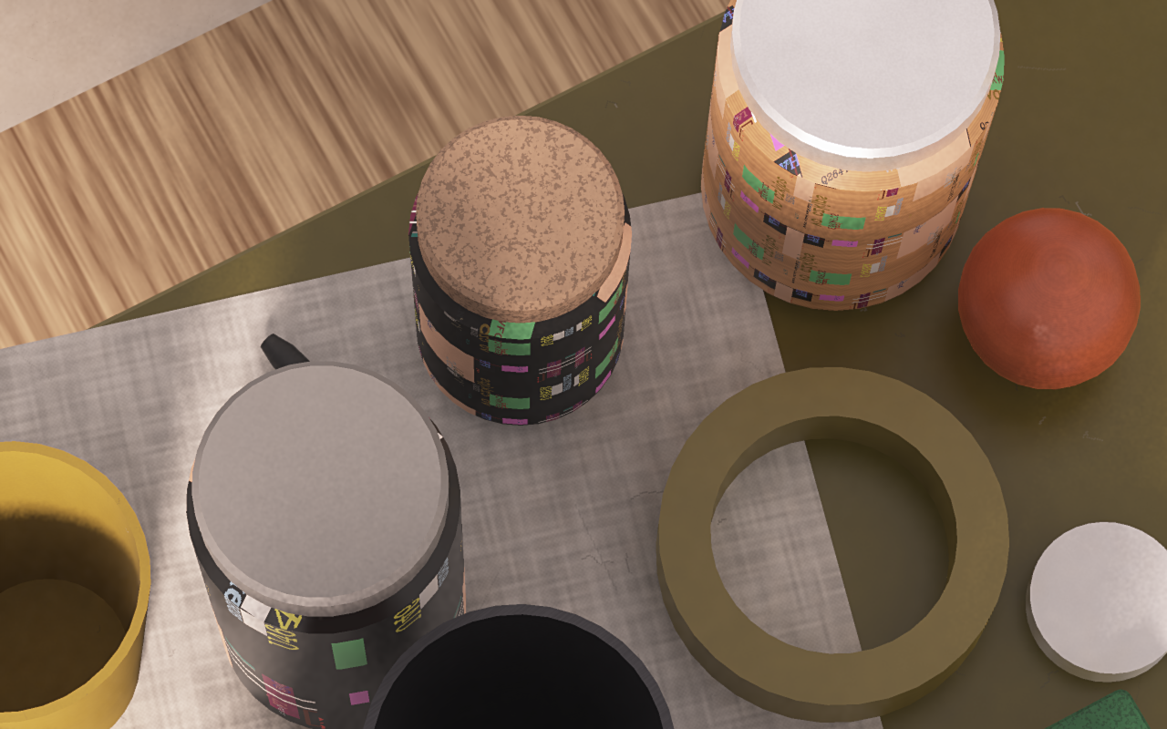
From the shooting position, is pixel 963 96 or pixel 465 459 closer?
pixel 963 96

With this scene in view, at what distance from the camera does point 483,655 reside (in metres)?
1.082

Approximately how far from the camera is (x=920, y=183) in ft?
3.617

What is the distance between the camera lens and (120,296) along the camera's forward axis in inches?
75.01

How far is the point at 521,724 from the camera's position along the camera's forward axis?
1.140 m

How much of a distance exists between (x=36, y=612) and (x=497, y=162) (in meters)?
0.209

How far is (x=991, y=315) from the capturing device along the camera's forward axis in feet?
3.803

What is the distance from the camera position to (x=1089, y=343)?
1.156 m

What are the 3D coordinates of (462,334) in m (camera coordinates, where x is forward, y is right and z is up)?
(1.116, -0.036, 0.009)

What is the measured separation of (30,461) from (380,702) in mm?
129

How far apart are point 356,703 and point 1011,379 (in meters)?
0.230

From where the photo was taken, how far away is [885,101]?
108.6 centimetres

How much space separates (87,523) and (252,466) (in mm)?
105

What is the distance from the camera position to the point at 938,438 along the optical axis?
1.168 metres

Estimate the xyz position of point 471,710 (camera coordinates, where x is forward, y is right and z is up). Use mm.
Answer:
(1119, -33, -103)

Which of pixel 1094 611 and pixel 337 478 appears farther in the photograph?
pixel 1094 611

